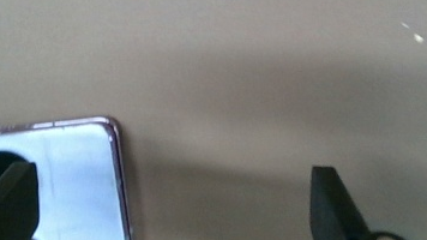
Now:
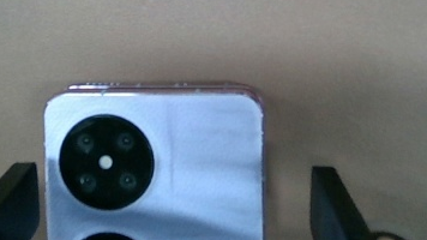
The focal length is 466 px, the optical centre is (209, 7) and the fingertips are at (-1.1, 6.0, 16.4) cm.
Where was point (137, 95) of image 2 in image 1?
[21, 135]
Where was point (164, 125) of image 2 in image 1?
[43, 153]
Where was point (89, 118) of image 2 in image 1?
out of view
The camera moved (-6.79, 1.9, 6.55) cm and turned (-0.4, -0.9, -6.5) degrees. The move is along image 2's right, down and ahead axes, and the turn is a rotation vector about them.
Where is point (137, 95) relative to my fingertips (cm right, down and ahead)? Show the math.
Match in image 1: (21, 135)
Lens distortion: small
Corrected for the turn = (21, 135) rotated by (0.4, 0.9, 6.5) degrees = (17, 109)
Disparity in x = 17 - 137 = -120 px
Pixels from centre = 17 - 209 = -192 px
Depth = (focal length * move right - pixels from centre * move ahead) / disparity = (466 * (-6.79) - (-192) * 6.55) / (-120) = (-3164.14 - (-1257.6)) / (-120) = -1906.54 / (-120) = 15.9 cm
Right of the camera = (x - centre x) * depth / focal length = (137 - 209) * 15.9 / 466 = -2.5 cm
Down from the camera = (y - centre y) * depth / focal length = (95 - 7) * 15.9 / 466 = 3.0 cm
Offset = (right, down, depth) - fingertips = (-2.5, 3.0, 15.9) - (-1.1, 6.0, 16.4) = (-1.4, -3.0, -0.5) cm
Between the fingers? no
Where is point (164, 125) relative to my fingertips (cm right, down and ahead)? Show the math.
Match in image 1: (43, 153)
Lens distortion: small
Corrected for the turn = (43, 153) rotated by (0.4, 0.9, 6.5) degrees = (36, 129)
Disparity in x = 36 - 164 = -128 px
Pixels from centre = 36 - 209 = -173 px
Depth = (focal length * move right - pixels from centre * move ahead) / disparity = (466 * (-6.79) - (-173) * 6.55) / (-128) = (-3164.14 - (-1133.15)) / (-128) = -2030.99 / (-128) = 15.9 cm
Right of the camera = (x - centre x) * depth / focal length = (164 - 209) * 15.9 / 466 = -1.5 cm
Down from the camera = (y - centre y) * depth / focal length = (125 - 7) * 15.9 / 466 = 4.0 cm
Offset = (right, down, depth) - fingertips = (-1.5, 4.0, 15.9) - (-1.1, 6.0, 16.4) = (-0.4, -2.0, -0.5) cm
Between the fingers? no
